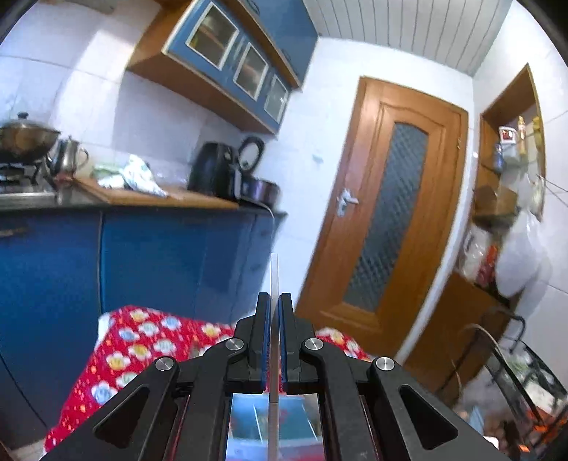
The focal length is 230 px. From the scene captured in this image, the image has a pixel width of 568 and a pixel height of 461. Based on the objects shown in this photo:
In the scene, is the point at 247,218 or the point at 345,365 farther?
the point at 247,218

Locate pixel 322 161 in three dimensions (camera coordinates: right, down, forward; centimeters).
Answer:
(26.2, -47.1, 148.3)

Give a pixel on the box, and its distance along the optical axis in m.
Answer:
(252, 419), 0.185 m

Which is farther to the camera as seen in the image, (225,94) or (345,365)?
(225,94)

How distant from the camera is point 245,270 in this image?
4.267 feet

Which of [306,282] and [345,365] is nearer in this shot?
[345,365]

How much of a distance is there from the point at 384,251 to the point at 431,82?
4.432 ft

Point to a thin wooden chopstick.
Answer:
[274, 279]

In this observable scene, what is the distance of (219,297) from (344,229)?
86.0 centimetres

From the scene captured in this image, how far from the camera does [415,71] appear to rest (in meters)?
1.19

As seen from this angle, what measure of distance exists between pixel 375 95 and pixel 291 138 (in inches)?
27.53

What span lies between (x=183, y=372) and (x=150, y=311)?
448mm

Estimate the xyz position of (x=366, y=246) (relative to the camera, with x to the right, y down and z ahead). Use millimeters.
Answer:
(530, 101, 1392)

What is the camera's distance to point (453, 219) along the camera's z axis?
119.5 cm

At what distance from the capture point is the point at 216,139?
55.34 inches

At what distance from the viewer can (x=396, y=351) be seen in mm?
1331

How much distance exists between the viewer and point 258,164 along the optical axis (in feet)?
5.34

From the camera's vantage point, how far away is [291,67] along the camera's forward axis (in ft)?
4.02

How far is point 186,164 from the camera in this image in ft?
4.08
